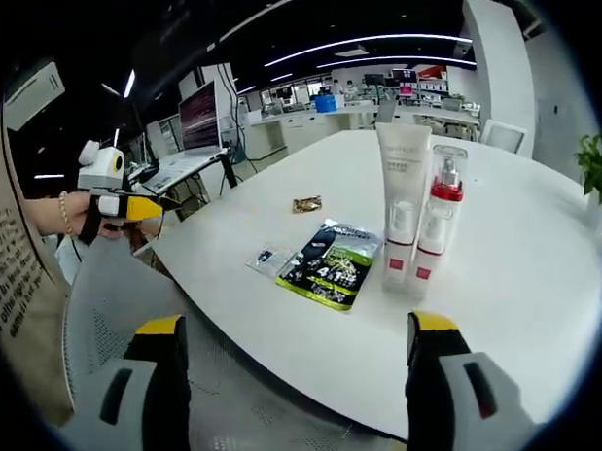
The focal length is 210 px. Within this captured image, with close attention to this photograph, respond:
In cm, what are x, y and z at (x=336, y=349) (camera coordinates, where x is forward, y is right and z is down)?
(18.6, 3.8, 13.2)

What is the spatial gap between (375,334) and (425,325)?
0.428ft

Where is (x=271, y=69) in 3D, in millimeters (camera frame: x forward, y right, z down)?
(4352, -768, -4272)

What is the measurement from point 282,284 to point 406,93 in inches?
198.29

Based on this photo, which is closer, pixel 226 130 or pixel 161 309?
pixel 161 309

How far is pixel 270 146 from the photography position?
3.56 metres

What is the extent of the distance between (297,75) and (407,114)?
168.49 inches

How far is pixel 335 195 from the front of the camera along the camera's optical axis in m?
0.46

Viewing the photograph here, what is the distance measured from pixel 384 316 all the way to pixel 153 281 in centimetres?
37.7

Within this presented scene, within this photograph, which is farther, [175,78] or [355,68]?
[355,68]

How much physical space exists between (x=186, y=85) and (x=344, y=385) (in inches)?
202.84

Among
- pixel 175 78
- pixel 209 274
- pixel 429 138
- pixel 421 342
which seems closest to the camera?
pixel 421 342

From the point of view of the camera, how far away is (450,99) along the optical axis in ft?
8.20

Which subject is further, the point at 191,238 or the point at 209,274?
the point at 191,238

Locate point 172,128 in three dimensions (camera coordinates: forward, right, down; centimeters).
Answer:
(384.0, -309.9, -236.4)

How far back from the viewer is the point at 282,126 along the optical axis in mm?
2864

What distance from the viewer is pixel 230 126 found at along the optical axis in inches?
135.59

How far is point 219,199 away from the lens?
596mm

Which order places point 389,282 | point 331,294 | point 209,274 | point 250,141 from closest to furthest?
point 389,282, point 331,294, point 209,274, point 250,141

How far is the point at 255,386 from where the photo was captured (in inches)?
6.79

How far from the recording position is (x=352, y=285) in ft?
0.82

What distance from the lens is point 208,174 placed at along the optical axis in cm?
194.1

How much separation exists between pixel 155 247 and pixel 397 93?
5.26m
